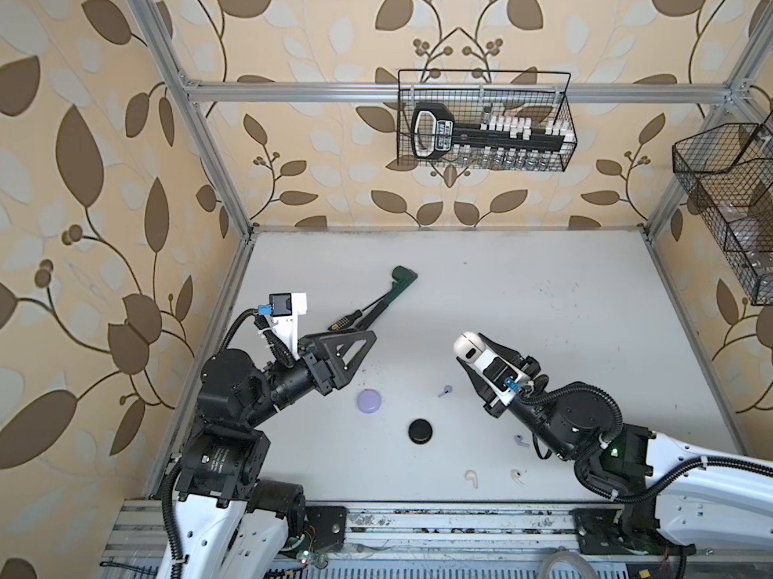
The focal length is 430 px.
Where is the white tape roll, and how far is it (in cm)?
(543, 571), 67.8 cm
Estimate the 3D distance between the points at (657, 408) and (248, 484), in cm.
80.6
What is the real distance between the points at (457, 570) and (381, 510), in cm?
16.1
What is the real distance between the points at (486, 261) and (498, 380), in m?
0.652
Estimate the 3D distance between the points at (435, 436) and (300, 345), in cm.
40.7
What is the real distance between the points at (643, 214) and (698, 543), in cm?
86.6
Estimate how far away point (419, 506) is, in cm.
78.3
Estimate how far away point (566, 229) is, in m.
1.239
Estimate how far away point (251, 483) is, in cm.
51.0
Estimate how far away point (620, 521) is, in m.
0.734
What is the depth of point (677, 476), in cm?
49.9
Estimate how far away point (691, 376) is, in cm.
95.1
